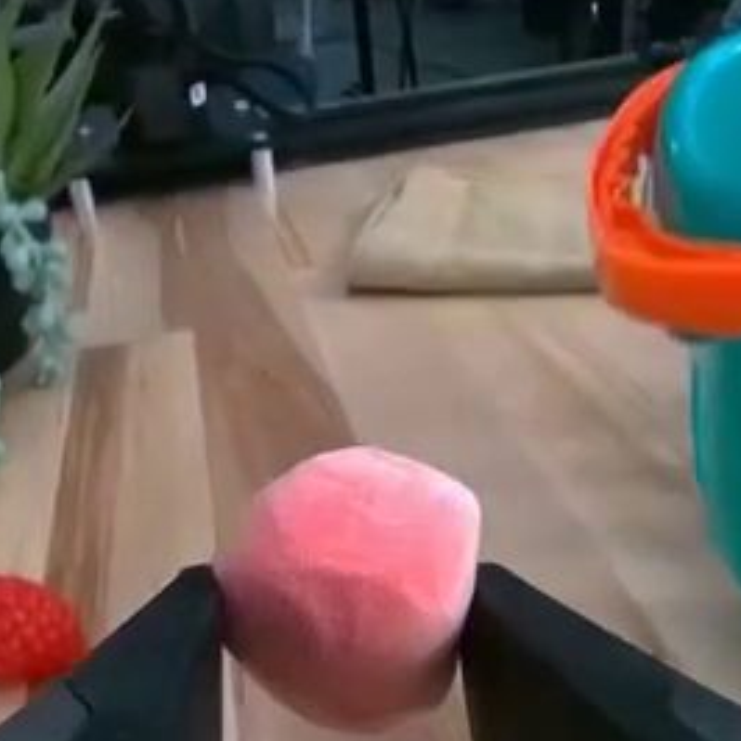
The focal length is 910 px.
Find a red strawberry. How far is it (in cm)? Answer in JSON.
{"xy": [18, 630], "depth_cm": 18.8}
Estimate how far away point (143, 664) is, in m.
0.077
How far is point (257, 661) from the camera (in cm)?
10.1
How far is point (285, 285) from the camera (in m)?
0.376
